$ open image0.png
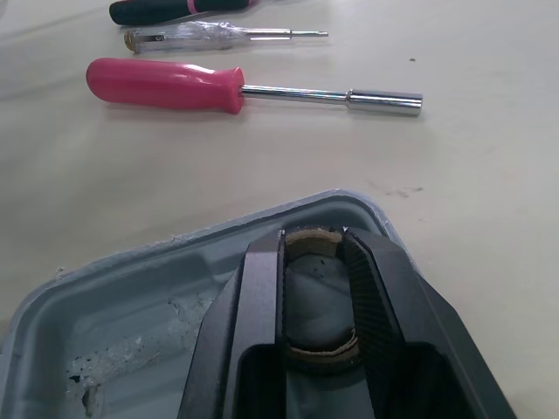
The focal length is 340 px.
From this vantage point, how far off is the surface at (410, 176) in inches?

5.7

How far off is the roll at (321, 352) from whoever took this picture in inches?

3.6

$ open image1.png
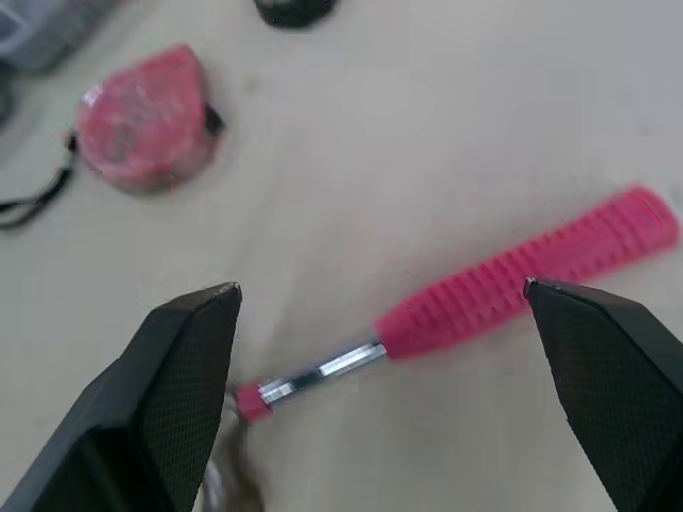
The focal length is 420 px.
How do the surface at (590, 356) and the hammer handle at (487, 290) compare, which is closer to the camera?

surface at (590, 356)

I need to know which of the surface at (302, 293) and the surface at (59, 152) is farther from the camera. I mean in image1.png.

surface at (59, 152)

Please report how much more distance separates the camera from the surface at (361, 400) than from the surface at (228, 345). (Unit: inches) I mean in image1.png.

1.6

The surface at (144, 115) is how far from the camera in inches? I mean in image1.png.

7.1

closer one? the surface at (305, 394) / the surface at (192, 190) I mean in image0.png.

surface at (305, 394)

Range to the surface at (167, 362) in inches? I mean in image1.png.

2.4

